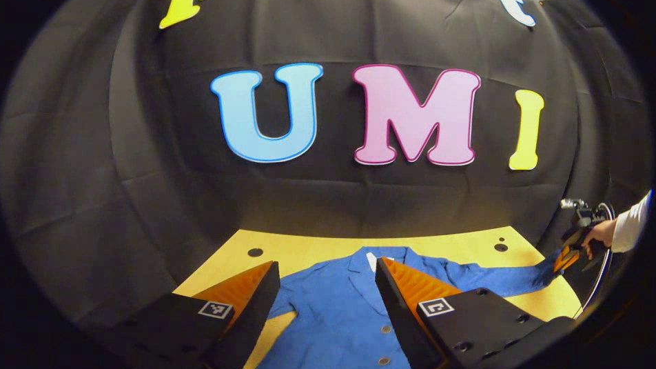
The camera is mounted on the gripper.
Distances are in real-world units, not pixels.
Going straight from pixel <173, 62> to pixel <329, 74> covers 591 mm.
Going straight from pixel <360, 187> to pixel <411, 17> covers 604 mm.
Going straight from pixel <180, 94> to pixel <259, 52> covers 341 mm.
The range offset of pixel <258, 221> beyond pixel <329, 74> is 229 mm.
Looking at pixel <411, 17> and pixel <173, 62>, what sits nearer the lens is pixel <411, 17>.
